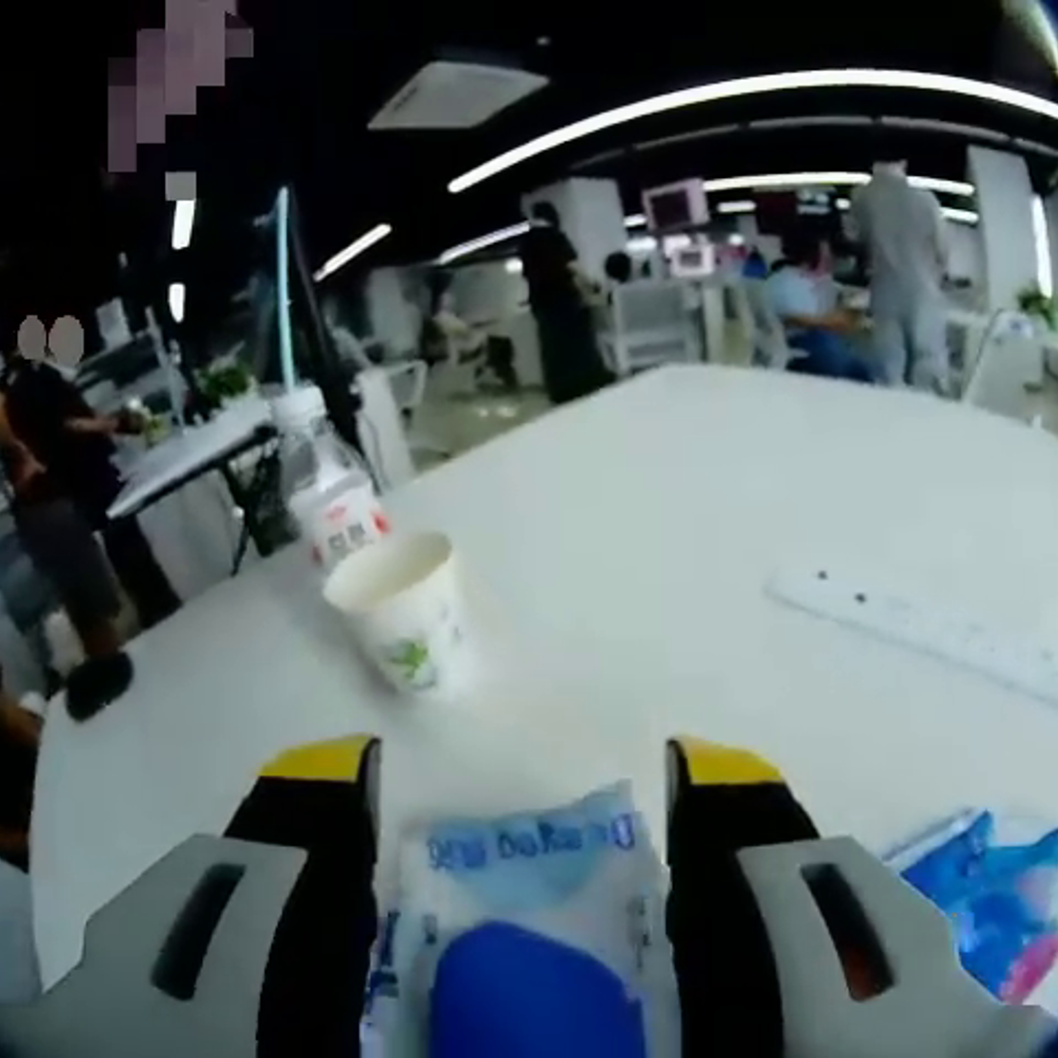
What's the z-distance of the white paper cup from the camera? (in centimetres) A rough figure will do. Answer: 22
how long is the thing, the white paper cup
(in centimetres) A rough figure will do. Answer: 9
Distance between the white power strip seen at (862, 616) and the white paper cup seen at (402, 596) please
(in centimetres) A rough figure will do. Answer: 27
